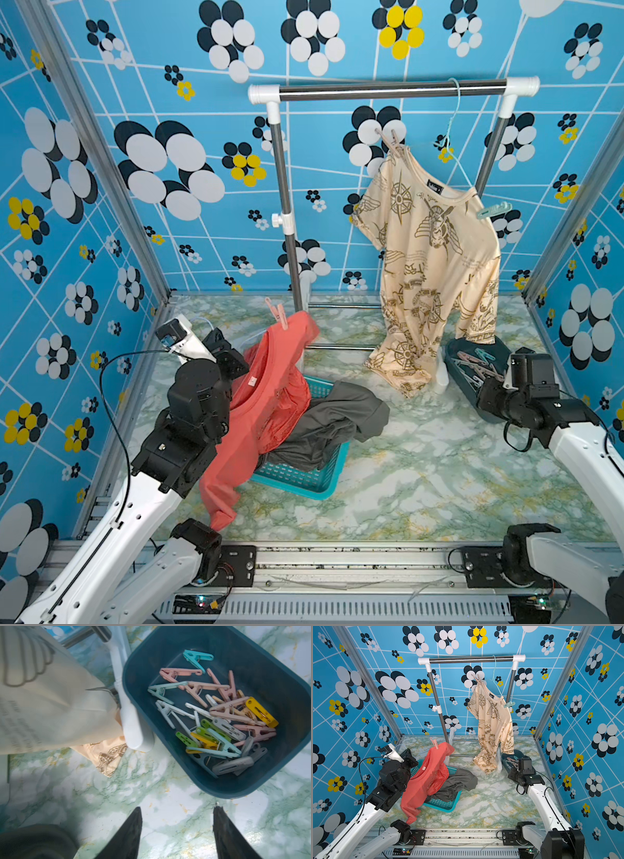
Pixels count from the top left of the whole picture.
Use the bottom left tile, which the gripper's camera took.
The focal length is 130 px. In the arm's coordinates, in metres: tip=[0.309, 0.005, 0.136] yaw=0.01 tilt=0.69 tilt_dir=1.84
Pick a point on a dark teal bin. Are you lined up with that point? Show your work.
Dark teal bin: at (282, 686)
Going straight down, the gripper lands at: (190, 788)
Error right in the picture ≈ 0.123 m
Error up in the picture ≈ 0.127 m
Picture right, in the arm's axes = (cos(yaw), sin(yaw)) = (cos(0.01), sin(0.01)) = (1.000, 0.010)
Picture up, in the arm's axes = (-sin(yaw), cos(yaw)) = (-0.010, 1.000)
Move = error right · picture right + error up · picture up = 0.123 · (1.000, 0.010) + 0.127 · (-0.010, 1.000) = (0.122, 0.128) m
Target = tip + move = (0.309, 0.005) + (0.122, 0.128) = (0.431, 0.133) m
Length of the move = √(0.122² + 0.128²) = 0.177 m
Lined up (within 0.02 m)? 0.177 ≥ 0.02, so no
